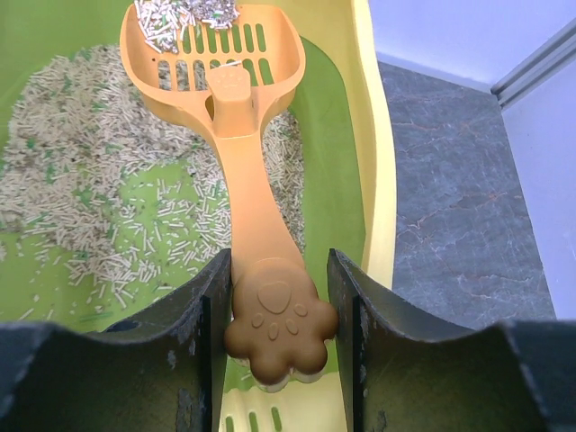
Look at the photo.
the orange scoop at (245, 171) camera distance (centimeters) = 15.1
distance camera to point (67, 148) (centimeters) = 27.3
the orange scoop at (245, 171) to point (109, 236) straight line (centimeters) = 16.4
point (67, 148)–point (203, 161) distance (centimeters) = 10.5
lens-to-point (533, 154) distance (centimeters) = 46.6
point (535, 88) or point (51, 381) farther away = point (535, 88)
